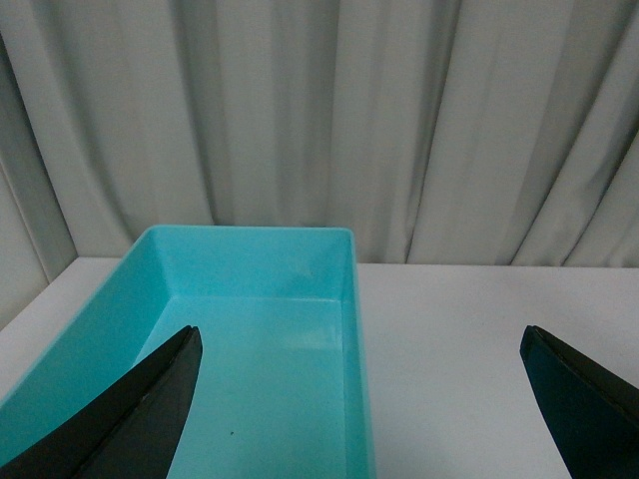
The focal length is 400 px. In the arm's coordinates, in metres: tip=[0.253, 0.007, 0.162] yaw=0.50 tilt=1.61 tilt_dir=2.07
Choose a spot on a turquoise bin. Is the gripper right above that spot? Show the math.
Turquoise bin: pixel (267, 293)
Where the gripper would land: below the picture
Gap right in the picture ~ -0.068 m
Gap up in the picture ~ 0.336 m
Picture right, in the arm's axes = (cos(yaw), sin(yaw)) = (cos(0.50), sin(0.50)) = (0.878, 0.479)
Picture up, in the arm's axes = (-sin(yaw), cos(yaw)) = (-0.479, 0.878)
Move = gap right * picture right + gap up * picture up = -0.068 * (0.878, 0.479) + 0.336 * (-0.479, 0.878) = (-0.221, 0.262) m
Goal = tip + move = (0.253, 0.007) + (-0.221, 0.262) = (0.032, 0.269) m
Distance to move = sqrt((-0.221)**2 + 0.262**2) = 0.343 m
Lined up (within 0.02 m)? 0.343 >= 0.02, so no
